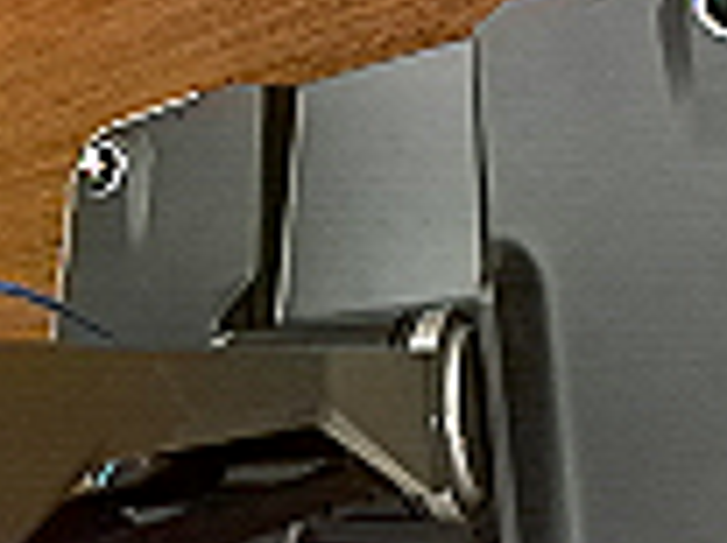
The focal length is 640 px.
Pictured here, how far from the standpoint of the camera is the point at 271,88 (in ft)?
1.880

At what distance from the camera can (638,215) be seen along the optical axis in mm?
392

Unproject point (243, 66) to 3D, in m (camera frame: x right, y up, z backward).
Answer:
(-0.159, 0.274, -0.872)

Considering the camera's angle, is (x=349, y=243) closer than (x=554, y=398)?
No

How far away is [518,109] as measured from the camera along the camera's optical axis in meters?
0.443

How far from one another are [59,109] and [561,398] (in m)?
0.903

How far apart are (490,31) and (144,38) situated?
659 millimetres

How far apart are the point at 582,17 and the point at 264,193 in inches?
11.01

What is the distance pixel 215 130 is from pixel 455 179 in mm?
227

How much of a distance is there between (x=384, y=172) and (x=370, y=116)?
59 millimetres

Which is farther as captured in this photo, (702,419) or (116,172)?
(116,172)

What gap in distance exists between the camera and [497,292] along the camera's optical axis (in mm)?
409

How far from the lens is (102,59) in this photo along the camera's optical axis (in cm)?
98.7

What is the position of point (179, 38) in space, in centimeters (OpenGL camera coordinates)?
(-25.7, 32.9, -92.7)

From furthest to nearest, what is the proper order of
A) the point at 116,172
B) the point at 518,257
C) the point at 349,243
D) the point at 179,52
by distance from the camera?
the point at 179,52 > the point at 116,172 > the point at 349,243 > the point at 518,257

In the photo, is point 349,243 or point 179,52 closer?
point 349,243

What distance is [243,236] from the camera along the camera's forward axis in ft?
1.766

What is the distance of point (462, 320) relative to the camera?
392 mm

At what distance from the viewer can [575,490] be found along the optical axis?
36.5 cm

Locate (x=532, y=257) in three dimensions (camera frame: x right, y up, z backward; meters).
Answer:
(0.109, 0.009, -0.405)

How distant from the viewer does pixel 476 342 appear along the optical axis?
0.380 m

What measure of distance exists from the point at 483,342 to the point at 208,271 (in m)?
0.261

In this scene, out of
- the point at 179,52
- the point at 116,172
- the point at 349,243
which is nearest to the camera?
the point at 349,243
